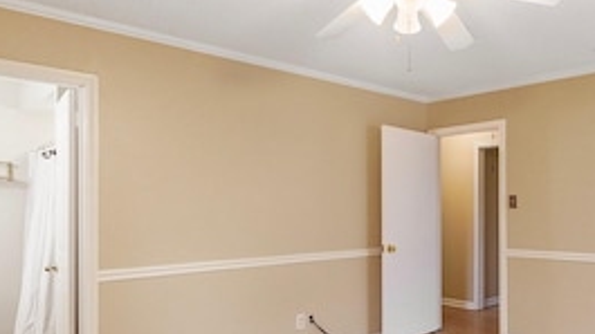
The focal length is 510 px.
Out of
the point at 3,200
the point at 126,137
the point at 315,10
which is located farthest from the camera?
the point at 3,200

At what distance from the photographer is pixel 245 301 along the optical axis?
3.96 m

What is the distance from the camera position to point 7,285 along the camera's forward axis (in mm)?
5148

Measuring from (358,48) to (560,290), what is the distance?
2518mm

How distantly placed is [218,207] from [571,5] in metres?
2.68

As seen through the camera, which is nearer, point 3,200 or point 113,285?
point 113,285

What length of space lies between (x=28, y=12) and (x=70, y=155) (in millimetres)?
809

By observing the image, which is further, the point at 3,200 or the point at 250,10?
the point at 3,200

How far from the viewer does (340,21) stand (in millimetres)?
2533

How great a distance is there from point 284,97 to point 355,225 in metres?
1.27

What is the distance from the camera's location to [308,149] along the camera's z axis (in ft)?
14.3

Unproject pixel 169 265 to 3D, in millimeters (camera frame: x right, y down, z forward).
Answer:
(-757, 664, 3682)

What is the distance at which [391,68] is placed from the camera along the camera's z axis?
414 centimetres

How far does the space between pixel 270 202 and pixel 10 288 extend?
98.4 inches

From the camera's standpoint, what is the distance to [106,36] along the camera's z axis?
11.8 feet

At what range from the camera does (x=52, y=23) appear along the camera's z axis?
3461mm

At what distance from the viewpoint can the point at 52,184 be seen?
4053mm

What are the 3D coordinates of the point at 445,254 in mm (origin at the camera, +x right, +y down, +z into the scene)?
(1975, 1146, 6371)

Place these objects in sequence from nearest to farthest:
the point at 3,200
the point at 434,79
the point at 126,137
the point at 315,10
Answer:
the point at 315,10 < the point at 126,137 < the point at 434,79 < the point at 3,200

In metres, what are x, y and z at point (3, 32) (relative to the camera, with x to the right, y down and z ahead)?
(-1.45, -0.69, 3.33)

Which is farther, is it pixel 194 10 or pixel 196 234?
pixel 196 234

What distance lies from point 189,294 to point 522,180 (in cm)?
278

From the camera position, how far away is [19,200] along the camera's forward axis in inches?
207
